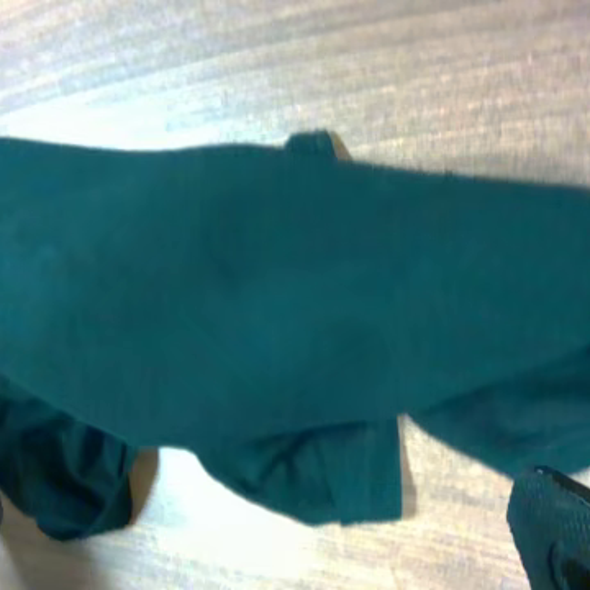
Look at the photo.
Operator: Exercise: find the lateral displacement from the fingertips to the cloth @ (226, 300).
A) 21 mm right
B) 21 mm left
Robot: B)
Operator: If the hand keeps moving straight where it points, how far until the fingertips are level with the cloth @ (226, 300)?
A) 167 mm
B) 327 mm
Robot: A)
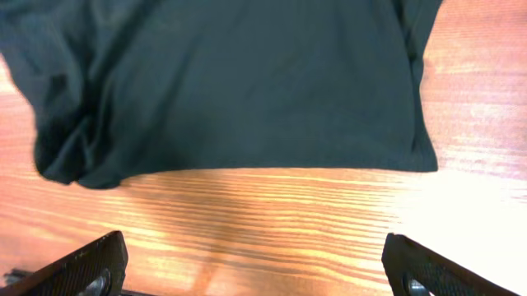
Operator: Exercise: find the lateral displacement from the fingertips to the black garment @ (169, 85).
A) 121 mm left
B) 121 mm right
Robot: A)
Operator: If the hand keeps moving straight where it points, how far until the fingertips are level with the black garment?
A) 274 mm
B) 183 mm
Robot: A)
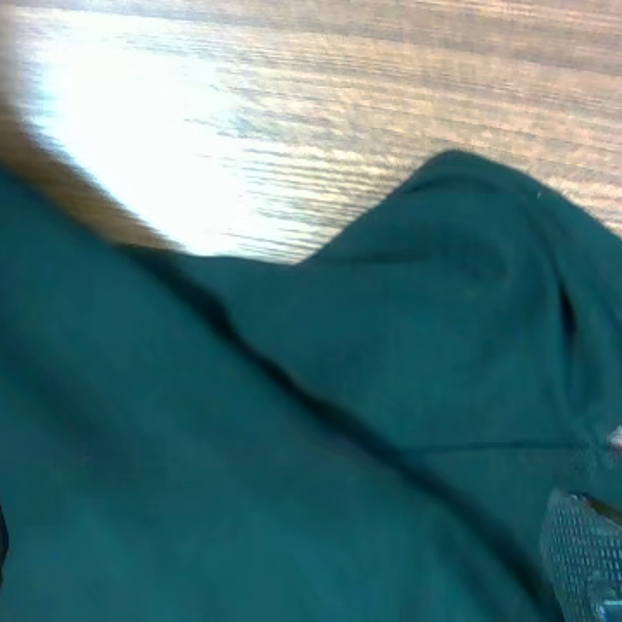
Operator: Exercise: find the lateral displacement from the fingertips to the cloth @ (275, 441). I need it in millimetres.
Robot: 4 mm left
Operator: If the hand keeps moving straight where it points, how far until the fingertips are level with the cloth?
A) 89 mm
B) 49 mm
C) 27 mm
D) 162 mm
Robot: A)
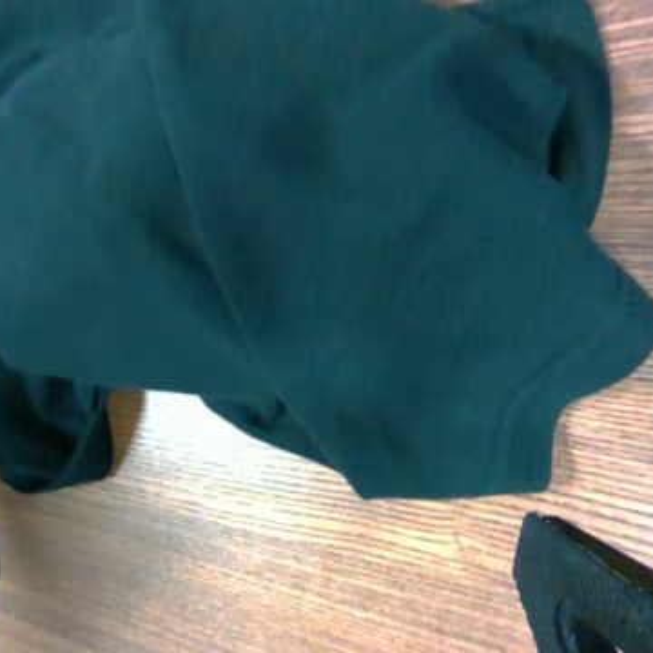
Operator: Exercise: find the lateral displacement from the fingertips to the dark cloth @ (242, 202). I need it in millimetres.
Robot: 9 mm left
Operator: If the hand keeps moving straight where it points, how far until the fingertips are level with the dark cloth?
A) 26 mm
B) 105 mm
C) 52 mm
Robot: B)
